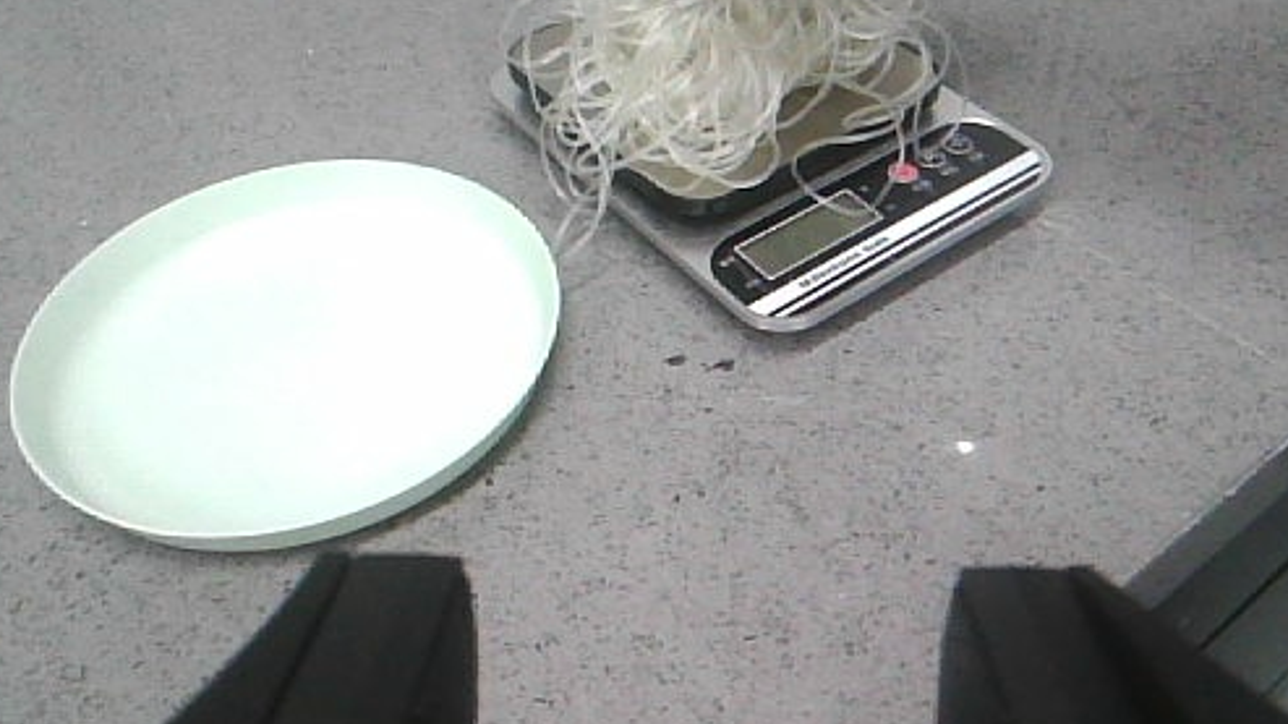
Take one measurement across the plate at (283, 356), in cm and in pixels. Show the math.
Physical size ≈ 17.9 cm
Edges: (15, 435), (557, 280)
Apparent size = √((557 − 15)² + (435 − 280)²) = 564 px
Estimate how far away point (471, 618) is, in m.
0.111
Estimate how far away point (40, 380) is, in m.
0.431
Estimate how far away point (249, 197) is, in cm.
50.1
